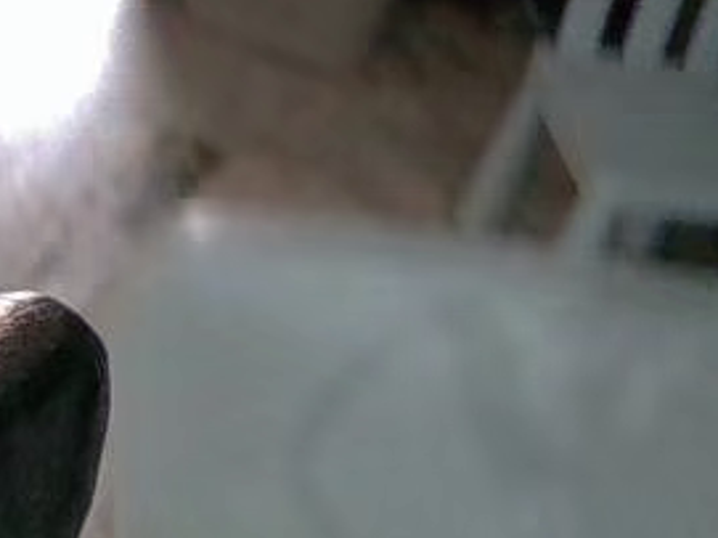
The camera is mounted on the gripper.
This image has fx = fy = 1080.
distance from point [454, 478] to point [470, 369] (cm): 4.9
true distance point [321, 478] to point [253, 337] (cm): 6.6
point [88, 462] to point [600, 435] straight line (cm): 32.2
